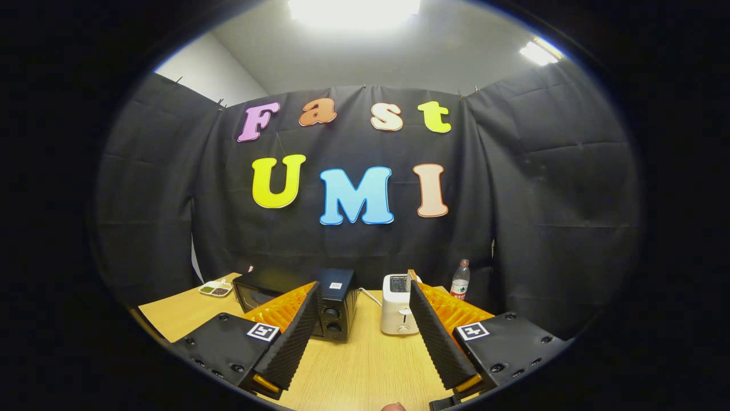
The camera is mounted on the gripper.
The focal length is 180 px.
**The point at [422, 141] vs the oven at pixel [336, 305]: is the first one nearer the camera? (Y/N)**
N

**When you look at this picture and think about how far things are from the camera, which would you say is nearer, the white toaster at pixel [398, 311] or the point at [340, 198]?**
Of the white toaster at pixel [398, 311] and the point at [340, 198], the camera is closer to the white toaster at pixel [398, 311].

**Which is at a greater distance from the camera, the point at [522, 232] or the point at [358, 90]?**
Depth comparison of the point at [522, 232] and the point at [358, 90]: the farther is the point at [358, 90].

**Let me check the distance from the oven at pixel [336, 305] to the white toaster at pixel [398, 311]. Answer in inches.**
A string stretched from the oven at pixel [336, 305] to the white toaster at pixel [398, 311] would measure 6.0 inches.

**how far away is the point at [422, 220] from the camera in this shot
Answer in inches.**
The distance from the camera to the point at [422, 220] comes out to 34.9 inches.

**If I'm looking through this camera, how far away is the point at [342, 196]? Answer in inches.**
The distance from the camera to the point at [342, 196] is 34.6 inches.

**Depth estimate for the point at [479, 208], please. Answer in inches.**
The point at [479, 208] appears at a camera distance of 32.4 inches.

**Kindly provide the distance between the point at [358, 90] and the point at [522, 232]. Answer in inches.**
Between the point at [358, 90] and the point at [522, 232], the distance is 49.9 inches.

